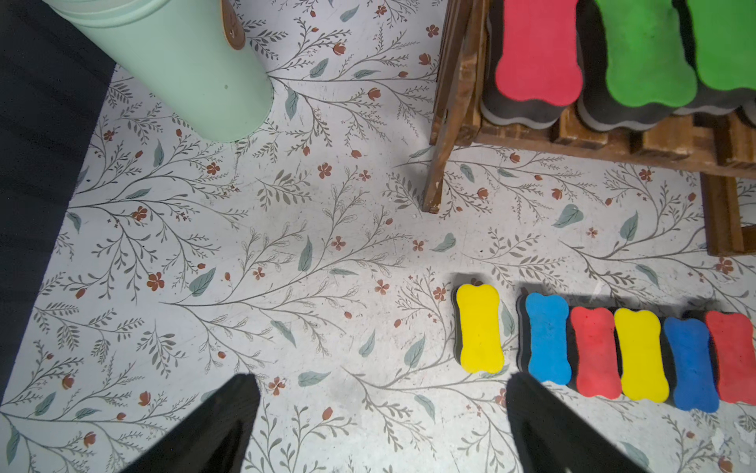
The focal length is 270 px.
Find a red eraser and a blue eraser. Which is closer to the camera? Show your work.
Red eraser: pixel (539, 73), depth ≈ 11.5 cm
Blue eraser: pixel (547, 309), depth ≈ 23.8 cm
Compare the depths: 11.5 < 23.8
Answer: red eraser
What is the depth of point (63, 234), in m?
0.291
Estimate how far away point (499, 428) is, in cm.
23.8
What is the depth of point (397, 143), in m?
0.298
